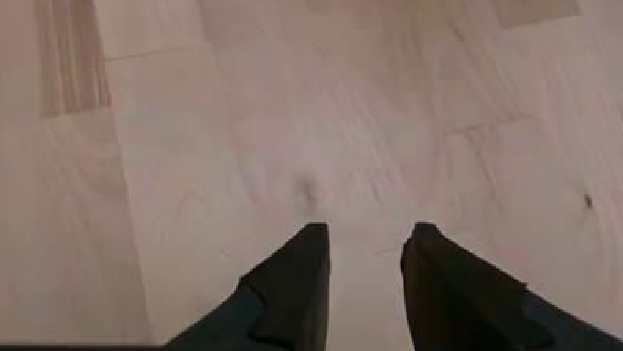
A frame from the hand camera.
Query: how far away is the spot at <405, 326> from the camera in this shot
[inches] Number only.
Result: 8.3
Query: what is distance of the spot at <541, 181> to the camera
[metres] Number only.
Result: 0.234
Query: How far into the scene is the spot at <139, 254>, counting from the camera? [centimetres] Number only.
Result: 20.5
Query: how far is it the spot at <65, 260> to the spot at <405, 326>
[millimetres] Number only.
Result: 138
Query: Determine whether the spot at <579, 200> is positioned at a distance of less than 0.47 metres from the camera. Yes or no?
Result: Yes
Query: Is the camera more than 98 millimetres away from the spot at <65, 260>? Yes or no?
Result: Yes
